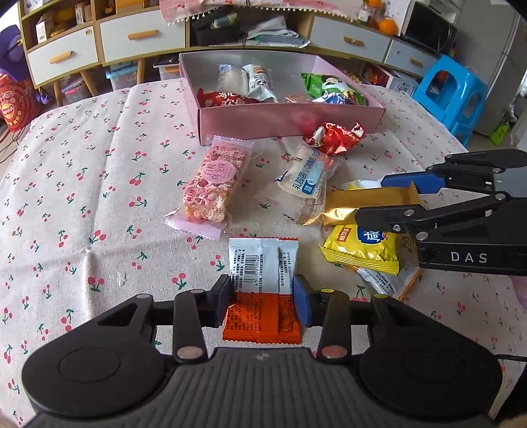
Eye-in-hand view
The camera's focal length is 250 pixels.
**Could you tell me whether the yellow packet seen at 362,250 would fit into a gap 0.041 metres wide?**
Yes

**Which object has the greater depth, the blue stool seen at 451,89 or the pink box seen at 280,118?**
blue stool

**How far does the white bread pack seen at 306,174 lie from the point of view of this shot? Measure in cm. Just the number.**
20.0

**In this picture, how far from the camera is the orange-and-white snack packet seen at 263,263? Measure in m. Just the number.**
0.154

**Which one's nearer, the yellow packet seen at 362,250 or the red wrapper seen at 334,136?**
yellow packet

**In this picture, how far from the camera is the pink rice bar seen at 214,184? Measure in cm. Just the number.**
18.1

